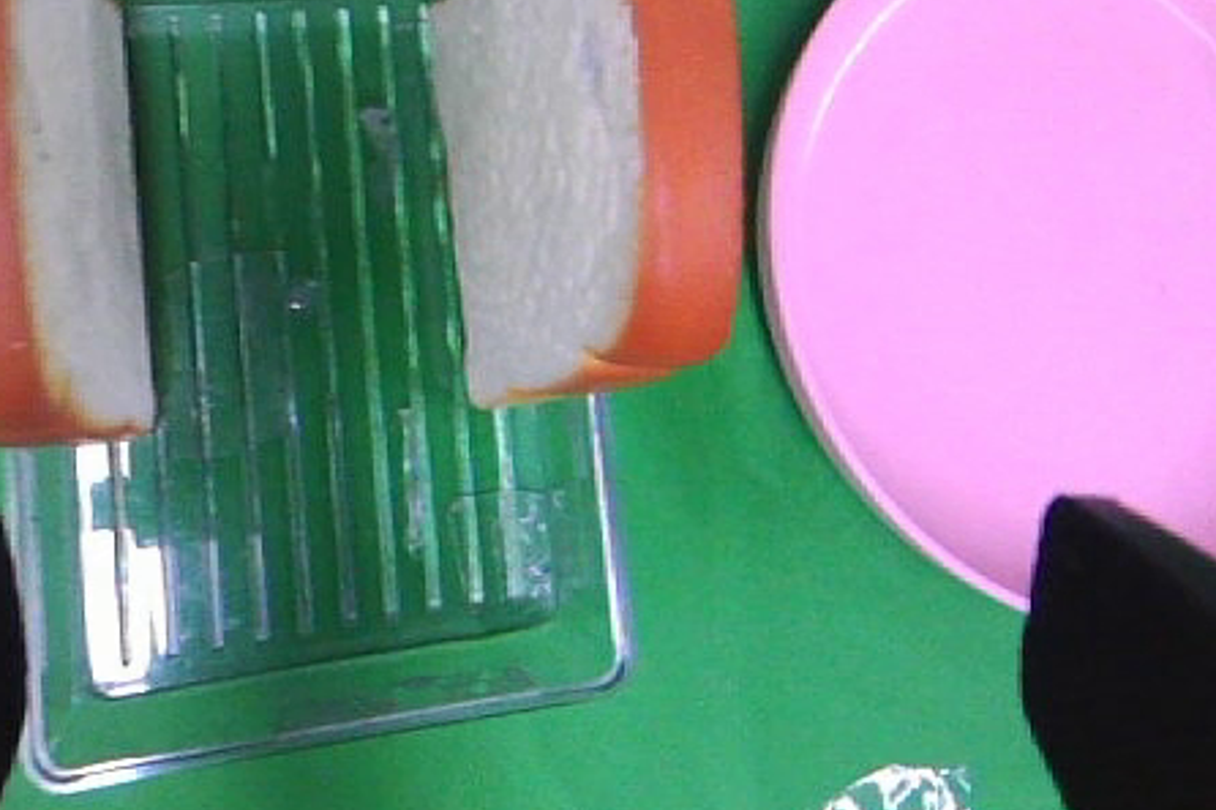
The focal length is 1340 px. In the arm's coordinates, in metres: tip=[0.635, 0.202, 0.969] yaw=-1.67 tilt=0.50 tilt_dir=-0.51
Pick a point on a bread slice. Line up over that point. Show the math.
Bread slice: at (12, 85)
Going straight down, the gripper lands at: (314, 443)
Offset right in the image ~ -0.060 m
Offset up in the image ~ 0.064 m
Image right, in the arm's axes = (cos(yaw), sin(yaw)) = (cos(-1.67), sin(-1.67)) = (-0.099, -0.995)
Image up, in the arm's axes = (-sin(yaw), cos(yaw)) = (0.995, -0.099)
Move = offset right * image right + offset up * image up = -0.060 * (-0.099, -0.995) + 0.064 * (0.995, -0.099) = (0.070, 0.053) m
New position = tip + move = (0.635, 0.202) + (0.070, 0.053) = (0.705, 0.255) m
Length of the move = sqrt(0.070**2 + 0.053**2) = 0.088 m
Already lined up (within 0.02 m)? 0.088 >= 0.02, so no
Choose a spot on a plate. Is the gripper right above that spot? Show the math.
Plate: at (1083, 195)
Going straight down, the gripper lands at: (314, 443)
Offset right in the image ~ 0.223 m
Offset up in the image ~ 0.073 m
Image right, in the arm's axes = (cos(yaw), sin(yaw)) = (cos(-1.67), sin(-1.67)) = (-0.099, -0.995)
Image up, in the arm's axes = (-sin(yaw), cos(yaw)) = (0.995, -0.099)
Move = offset right * image right + offset up * image up = 0.223 * (-0.099, -0.995) + 0.073 * (0.995, -0.099) = (0.051, -0.229) m
New position = tip + move = (0.635, 0.202) + (0.051, -0.229) = (0.686, -0.027) m
Length of the move = sqrt(0.051**2 + (-0.229)**2) = 0.235 m
Lined up (within 0.02 m)? 0.235 >= 0.02, so no
